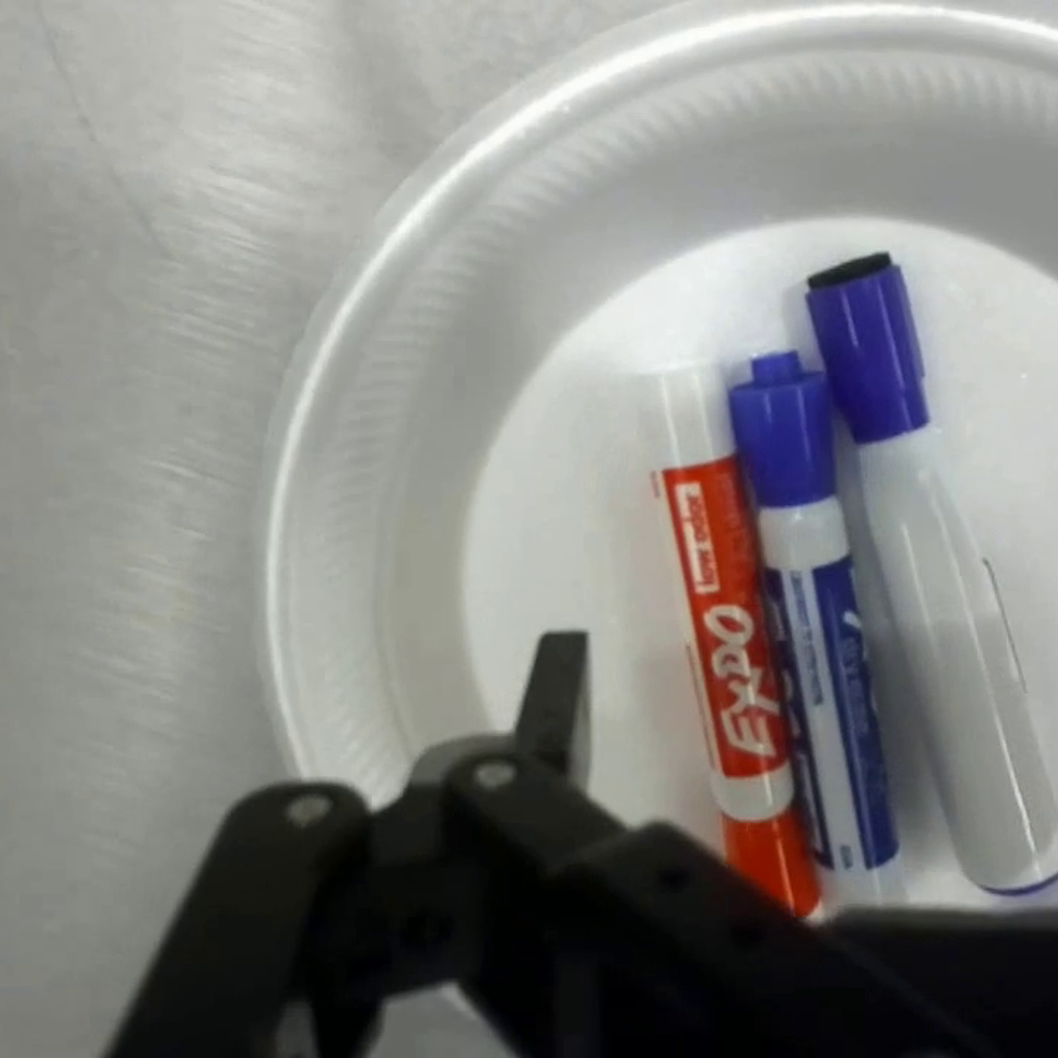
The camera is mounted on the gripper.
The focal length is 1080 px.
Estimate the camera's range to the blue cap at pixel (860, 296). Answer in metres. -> 0.194
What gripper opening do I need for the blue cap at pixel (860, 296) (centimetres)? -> 1.7
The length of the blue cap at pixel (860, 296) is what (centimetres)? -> 3.2
